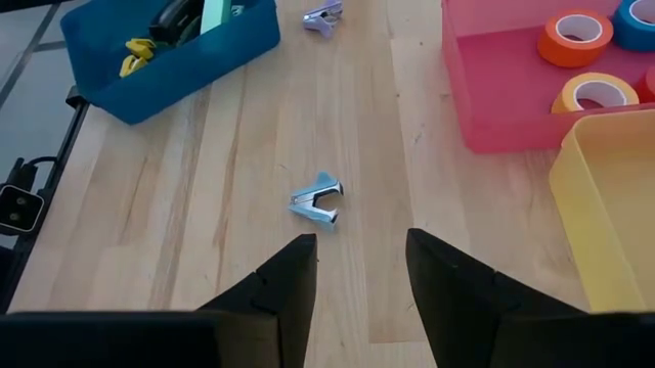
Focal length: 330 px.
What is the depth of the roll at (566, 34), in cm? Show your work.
Physical size ≈ 6.1 cm
Edge pixels: (545, 25), (602, 51)
Size in the image = √((602 − 545)² + (51 − 25)²) = 63 px
Distance = focal length × physical size ÷ size in the image = 330 × 6.1 ÷ 63 = 32.0 cm
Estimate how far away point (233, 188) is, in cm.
36.2
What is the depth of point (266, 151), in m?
0.376
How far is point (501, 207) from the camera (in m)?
0.304
